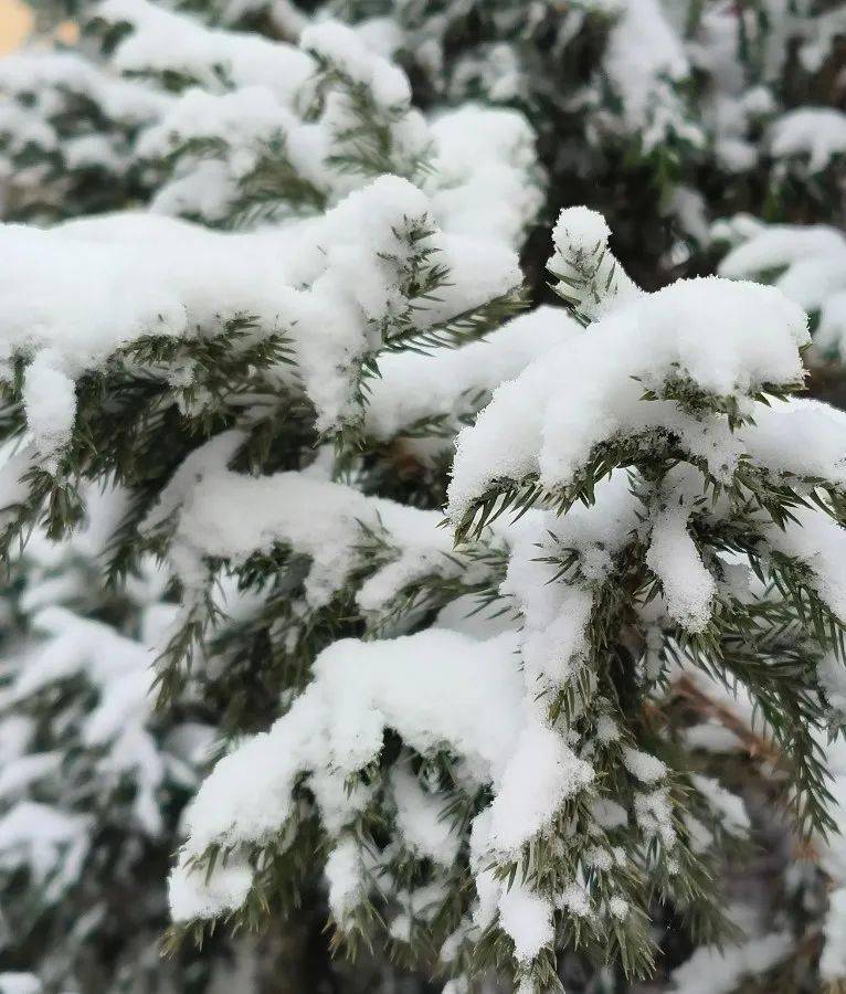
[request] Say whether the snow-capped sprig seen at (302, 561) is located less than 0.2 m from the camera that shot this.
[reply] No.
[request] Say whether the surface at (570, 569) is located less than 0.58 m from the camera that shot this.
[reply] Yes.
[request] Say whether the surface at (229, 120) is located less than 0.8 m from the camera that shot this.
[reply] Yes.
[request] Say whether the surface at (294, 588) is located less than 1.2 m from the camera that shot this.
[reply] Yes.
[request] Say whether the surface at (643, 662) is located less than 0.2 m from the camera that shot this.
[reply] No.
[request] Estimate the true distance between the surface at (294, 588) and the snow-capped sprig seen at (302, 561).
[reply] ~0.016 m
